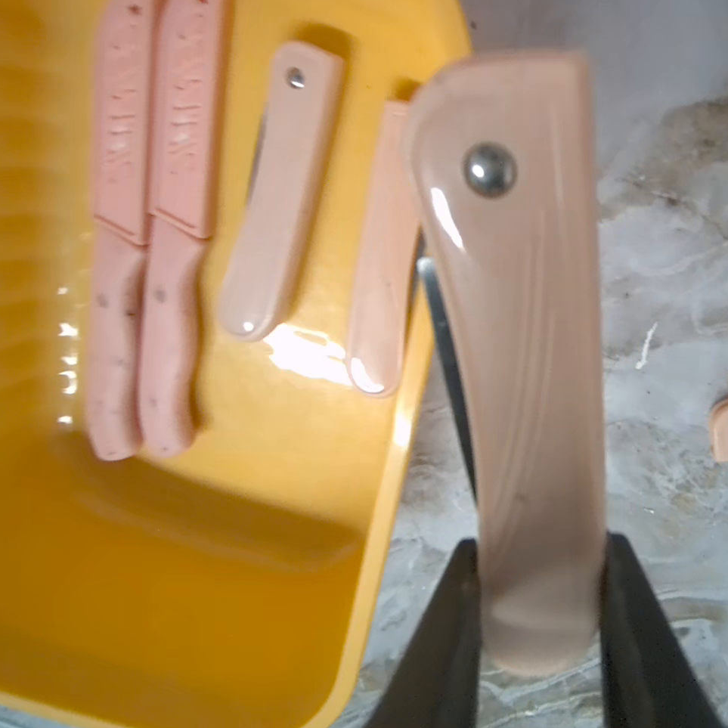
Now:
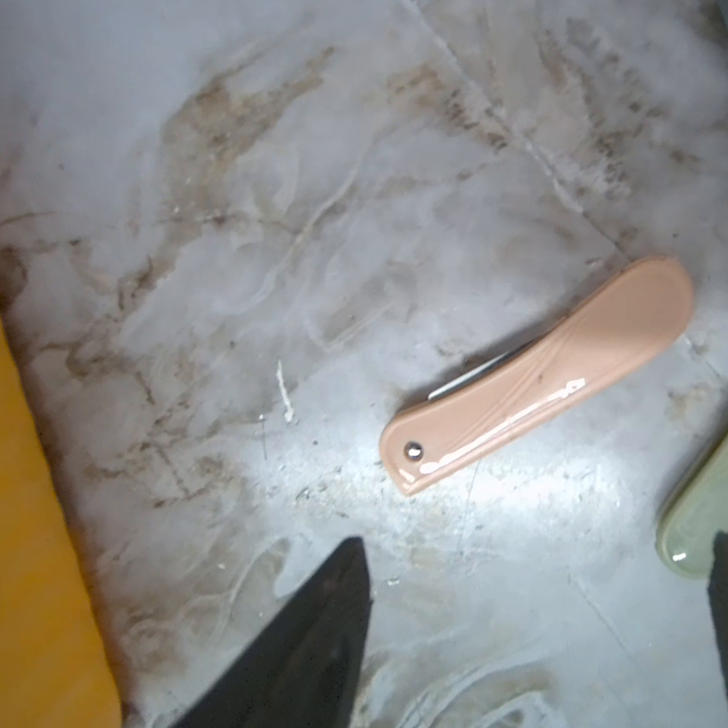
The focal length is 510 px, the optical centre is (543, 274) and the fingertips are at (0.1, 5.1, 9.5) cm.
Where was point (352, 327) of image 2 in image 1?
out of view
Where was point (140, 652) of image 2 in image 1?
[410, 487]
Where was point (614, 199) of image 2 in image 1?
out of view
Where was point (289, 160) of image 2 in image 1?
out of view
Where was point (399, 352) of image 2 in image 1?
out of view
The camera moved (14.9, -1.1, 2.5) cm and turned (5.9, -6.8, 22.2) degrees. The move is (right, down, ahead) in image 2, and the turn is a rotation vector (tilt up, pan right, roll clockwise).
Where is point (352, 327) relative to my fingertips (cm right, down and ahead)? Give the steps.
In image 1: out of view, so can't triangulate
Depth ≈ 14.9 cm
Right of the camera = (x − centre x) × depth / focal length = (352 − 543) × 14.9 / 510 = -5.6 cm
Down from the camera = (y − centre y) × depth / focal length = (327 − 274) × 14.9 / 510 = 1.5 cm
Offset = (right, down, depth) − fingertips = (-5.6, 1.5, 14.9) − (0.1, 5.1, 9.5) = (-5.7, -3.6, 5.4) cm
Between the fingers? no
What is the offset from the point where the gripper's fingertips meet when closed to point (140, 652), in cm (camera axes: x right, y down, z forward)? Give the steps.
In image 1: (410, 487)
Lens distortion: small
Corrected for the turn = (410, 487) rotated by (-5.9, 6.8, -22.2) degrees = (569, 572)
Disparity in x = 569 − 140 = 429 px
Pixels from centre = 569 − 543 = 26 px
Depth = (focal length × move right − pixels from centre × move ahead) / disparity = (510 × 14.9 − 26 × 2.5) / 429 = (7599 − 65) / 429 = 7534 / 429 = 17.6 cm
Right of the camera ≈ -14.0 cm
Down from the camera ≈ 12.2 cm
Offset = (right, down, depth) − fingertips = (-14.0, 12.2, 17.6) − (0.1, 5.1, 9.5) = (-14.1, 7.1, 8.1) cm
Between the fingers? no
